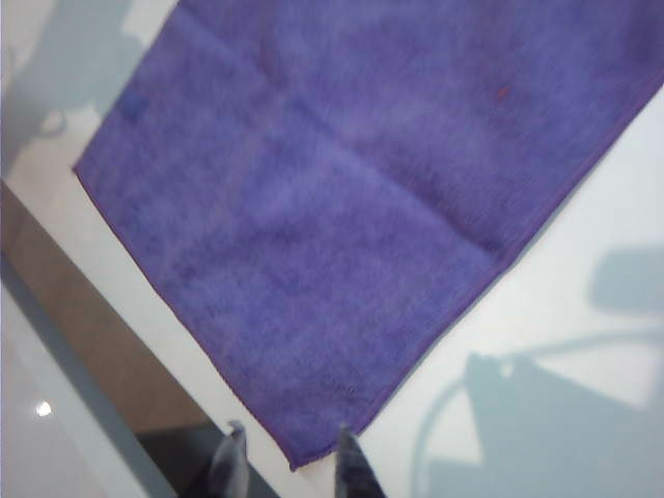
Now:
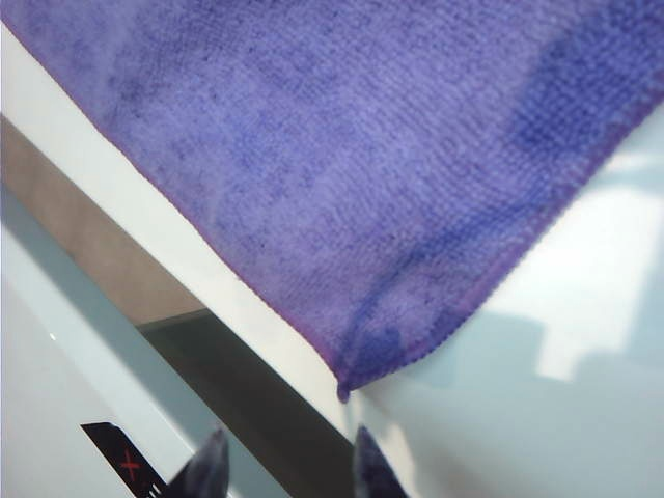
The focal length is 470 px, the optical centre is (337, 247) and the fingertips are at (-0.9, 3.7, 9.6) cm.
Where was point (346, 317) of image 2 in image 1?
[299, 422]
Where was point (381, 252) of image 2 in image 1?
[323, 383]
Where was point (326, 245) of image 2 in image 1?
[294, 376]
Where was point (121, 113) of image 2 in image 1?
[176, 283]
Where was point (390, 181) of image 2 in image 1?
[331, 345]
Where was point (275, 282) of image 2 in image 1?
[259, 397]
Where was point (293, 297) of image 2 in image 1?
[268, 407]
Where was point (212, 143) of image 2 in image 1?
[234, 310]
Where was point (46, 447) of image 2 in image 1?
out of view
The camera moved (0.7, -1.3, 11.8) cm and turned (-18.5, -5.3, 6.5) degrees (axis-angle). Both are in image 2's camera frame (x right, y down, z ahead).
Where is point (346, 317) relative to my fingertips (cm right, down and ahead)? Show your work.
Match in image 1: (299, 422)
Lens distortion: small
With the camera's turn undone = (299, 422) rotated by (18.5, 5.3, -6.5) degrees = (354, 263)
Disparity in y = 263 - 317 = -54 px
Pixels from centre = 263 - 247 = 16 px
Depth = (focal length * move down - pixels from centre * move ahead) / disparity = (470 * (-1.3) - 16 * 11.8) / (-54) = (-611 - 188.8) / (-54) = -799.8 / (-54) = 14.8 cm
Right of the camera = (x - centre x) * depth / focal length = (346 - 337) * 14.8 / 470 = 0.3 cm
Down from the camera = (y - centre y) * depth / focal length = (317 - 247) * 14.8 / 470 = 2.2 cm
From the fingertips = (right, down, depth) - fingertips = (0.3, 2.2, 14.8) - (-0.9, 3.7, 9.6) = (1.2, -1.5, 5.2) cm
If I closed now, would that point be between the fingertips? no
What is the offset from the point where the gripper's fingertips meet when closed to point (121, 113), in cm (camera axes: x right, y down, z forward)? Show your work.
Match in image 1: (176, 283)
Lens distortion: small
With the camera's turn undone = (176, 283) rotated by (18.5, 5.3, -6.5) degrees = (217, 146)
Disparity in x = 217 - 121 = 96 px
Pixels from centre = 217 - 337 = -120 px
Depth = (focal length * move right - pixels from centre * move ahead) / disparity = (470 * 0.7 - (-120) * 11.8) / 96 = (329 - (-1416)) / 96 = 1745 / 96 = 18.2 cm
Right of the camera = (x - centre x) * depth / focal length = (121 - 337) * 18.2 / 470 = -8.4 cm
Down from the camera = (y - centre y) * depth / focal length = (113 - 247) * 18.2 / 470 = -5.2 cm
From the fingertips = (right, down, depth) - fingertips = (-8.4, -5.2, 18.2) - (-0.9, 3.7, 9.6) = (-7.5, -8.9, 8.6) cm
If I closed now, would that point be between the fingertips? no
